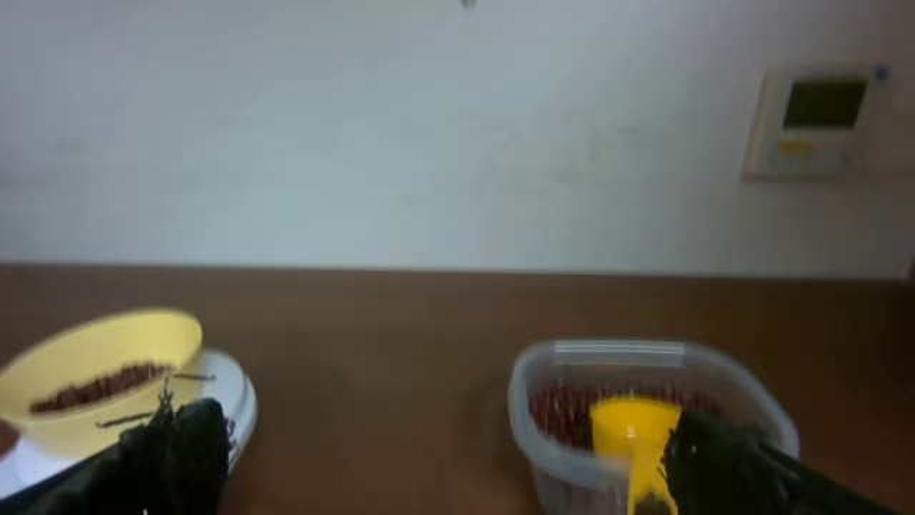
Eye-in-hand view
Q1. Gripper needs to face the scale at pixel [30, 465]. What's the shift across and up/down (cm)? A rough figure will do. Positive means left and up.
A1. [+27, -17]

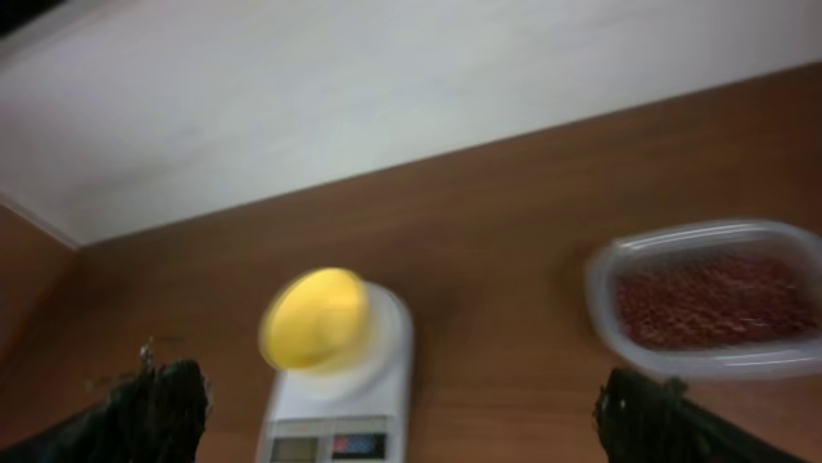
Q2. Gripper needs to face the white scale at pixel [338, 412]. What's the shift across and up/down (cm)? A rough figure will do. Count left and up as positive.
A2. [+7, -27]

